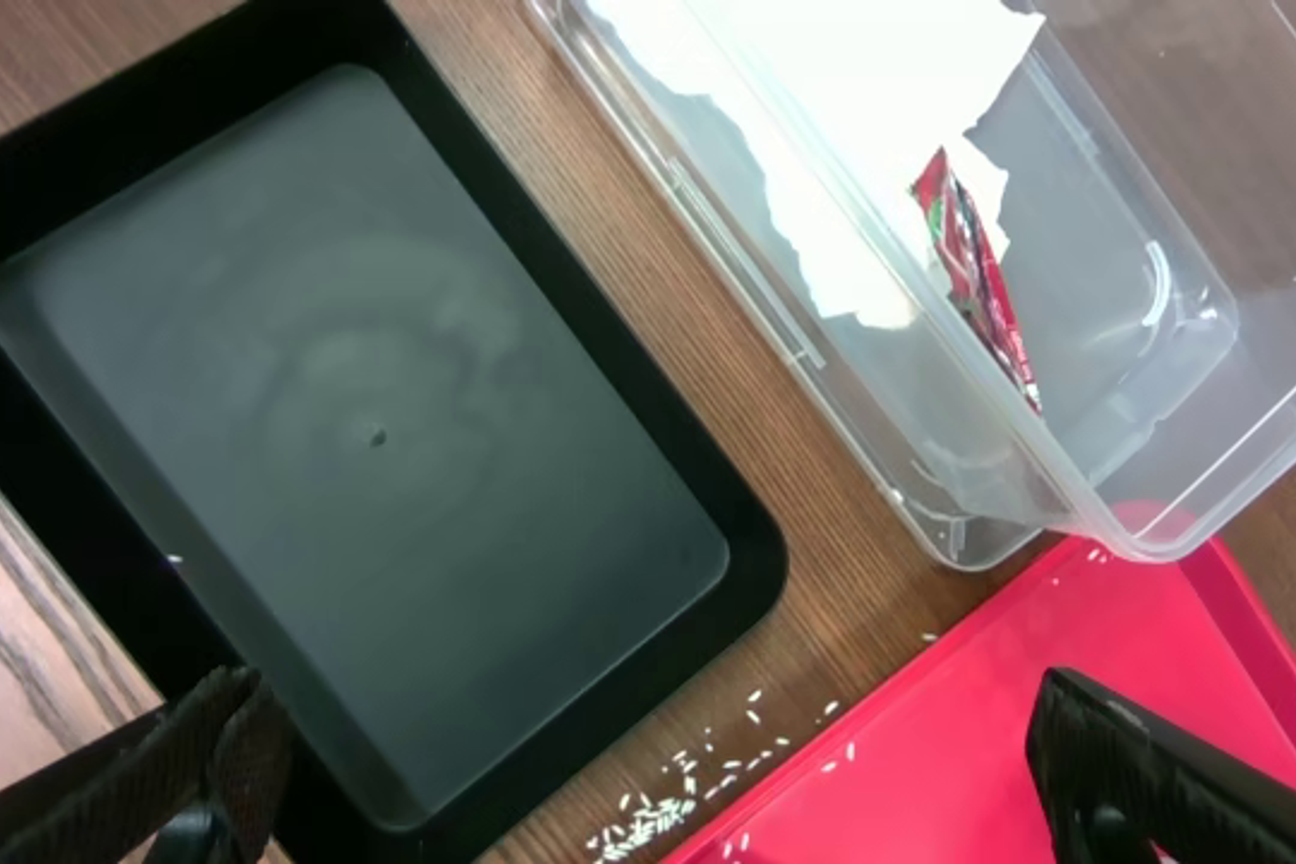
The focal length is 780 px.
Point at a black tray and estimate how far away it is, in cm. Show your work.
Position in the image: (325, 421)
Edge pixels: (79, 100), (578, 766)
Span in pixels = sqrt((578 - 79)**2 + (766 - 100)**2) = 832 px
True span ~ 28.3 cm
Depth = focal length * true span / span in pixels = 780 * 28.3 / 832 = 26.5 cm
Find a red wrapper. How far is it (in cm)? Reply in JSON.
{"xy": [980, 296], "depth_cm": 27.2}
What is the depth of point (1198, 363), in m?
0.348
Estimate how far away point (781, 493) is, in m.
0.318
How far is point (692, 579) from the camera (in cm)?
30.7
